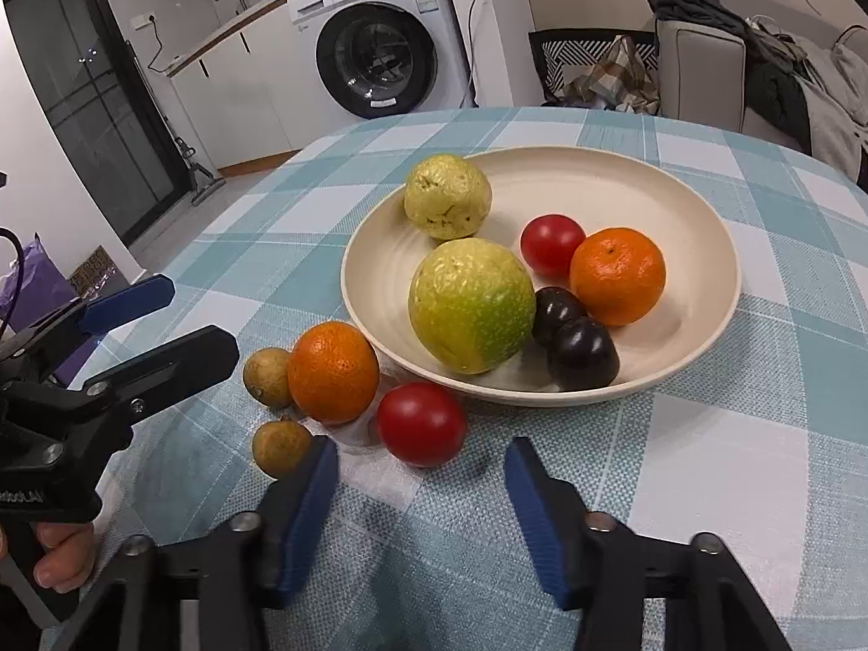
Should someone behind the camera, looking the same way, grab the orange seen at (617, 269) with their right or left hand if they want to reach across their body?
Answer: Left.
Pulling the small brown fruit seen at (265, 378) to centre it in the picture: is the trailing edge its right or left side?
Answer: Left.
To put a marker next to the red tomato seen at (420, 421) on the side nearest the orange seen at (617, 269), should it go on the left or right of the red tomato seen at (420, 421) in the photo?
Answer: Right.
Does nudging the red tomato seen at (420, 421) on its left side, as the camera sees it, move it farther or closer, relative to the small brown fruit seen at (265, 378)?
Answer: Farther.
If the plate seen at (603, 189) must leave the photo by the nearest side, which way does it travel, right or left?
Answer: Right.
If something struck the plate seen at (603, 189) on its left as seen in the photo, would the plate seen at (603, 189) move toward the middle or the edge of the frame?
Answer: The edge.
